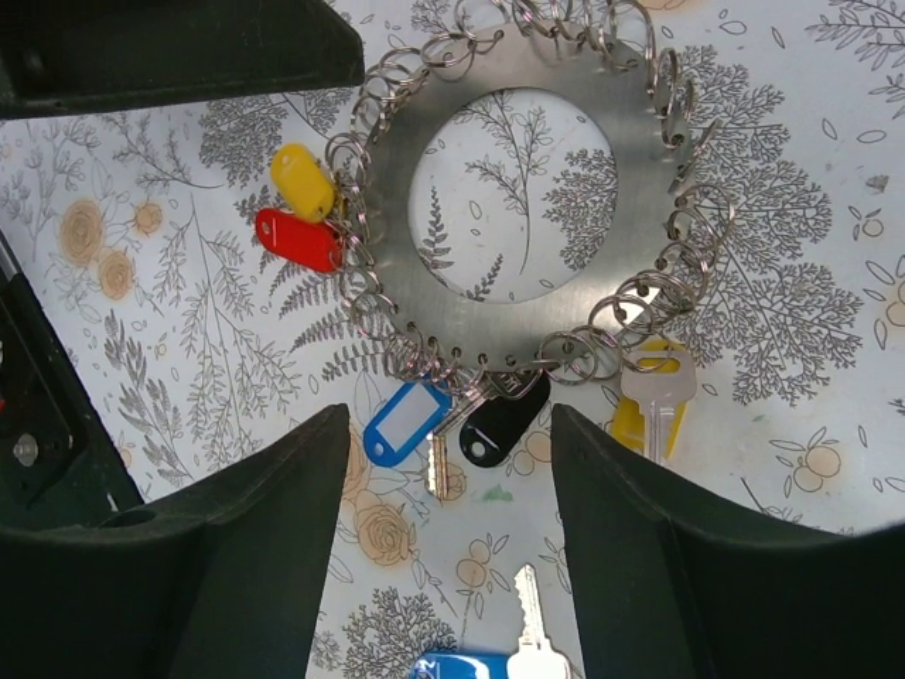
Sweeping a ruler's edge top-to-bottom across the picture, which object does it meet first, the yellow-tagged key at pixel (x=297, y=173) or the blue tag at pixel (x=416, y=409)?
the yellow-tagged key
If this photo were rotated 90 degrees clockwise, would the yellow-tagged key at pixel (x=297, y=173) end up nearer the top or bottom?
top
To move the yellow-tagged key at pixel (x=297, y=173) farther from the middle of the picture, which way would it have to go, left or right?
left
